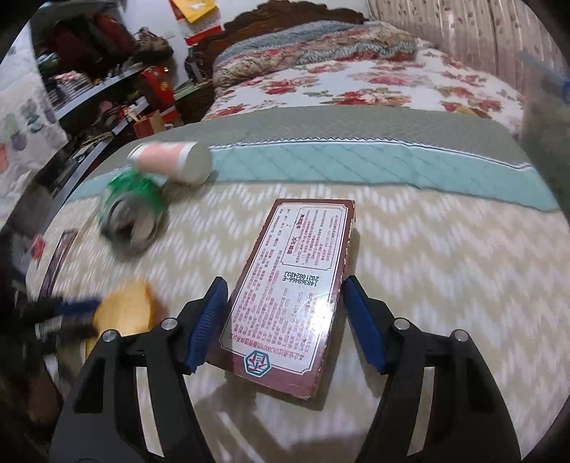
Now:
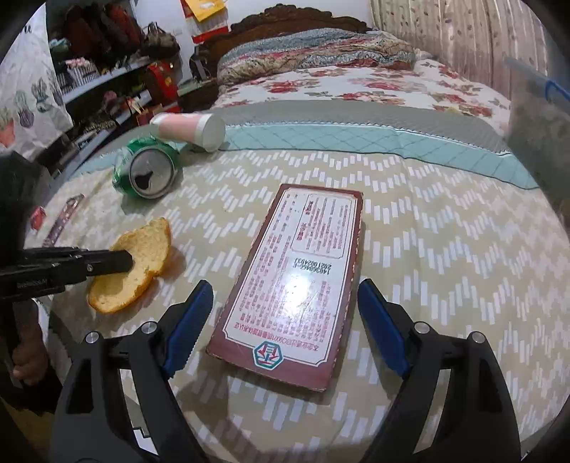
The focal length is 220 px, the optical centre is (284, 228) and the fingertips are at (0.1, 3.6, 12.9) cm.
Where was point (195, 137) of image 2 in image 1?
[177, 172]
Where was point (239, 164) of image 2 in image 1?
[228, 205]
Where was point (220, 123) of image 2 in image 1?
[205, 153]
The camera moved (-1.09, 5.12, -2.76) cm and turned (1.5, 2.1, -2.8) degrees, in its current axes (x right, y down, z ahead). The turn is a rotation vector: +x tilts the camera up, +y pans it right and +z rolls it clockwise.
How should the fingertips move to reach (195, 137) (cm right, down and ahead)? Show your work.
Match in image 1: (177, 172)
Lens distortion: too large to triangulate
Depth by eye ~ 23.4 cm
Right of the camera ~ -10.8 cm
Down from the camera ~ -11.0 cm
Offset = (right, down, depth) - fingertips = (-10.8, -11.0, 23.4) - (0.1, 3.6, 12.9) = (-10.9, -14.6, 10.5) cm
Would closing now pinch that exact spot? no
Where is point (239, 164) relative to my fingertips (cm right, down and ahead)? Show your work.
Match in image 1: (228, 205)
Lens distortion: small
Corrected for the turn = (228, 205) rotated by (-1.5, -2.1, 2.8) degrees = (221, 208)
Disparity in y = 208 - 164 = 44 px
Pixels from centre = 208 - 228 = -20 px
Depth = (focal length * move down - pixels from centre * move ahead) / disparity = (220 * 5.12 - (-20) * (-2.76)) / 44 = (1126.4 - 55.2) / 44 = 1071.2 / 44 = 24.3 cm
Right of the camera ~ -5.3 cm
Down from the camera ~ -7.4 cm
Offset = (right, down, depth) - fingertips = (-5.3, -7.4, 24.3) - (0.1, 3.6, 12.9) = (-5.4, -11.0, 11.4) cm
Would closing now pinch that exact spot? no
